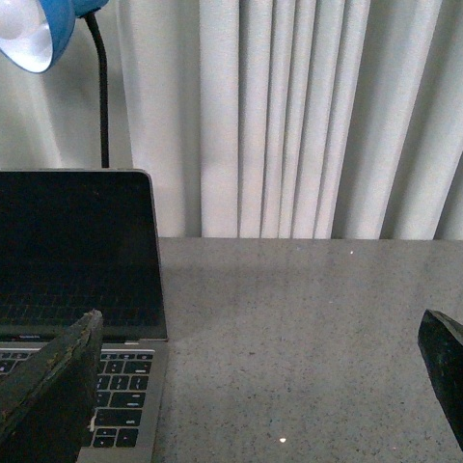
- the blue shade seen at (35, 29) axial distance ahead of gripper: 32.6 cm
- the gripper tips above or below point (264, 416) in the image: above
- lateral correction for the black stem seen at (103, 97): 15.3 cm left
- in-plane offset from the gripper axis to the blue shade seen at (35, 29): 18.5 cm left, 5.9 cm up
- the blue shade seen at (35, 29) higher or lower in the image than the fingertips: higher
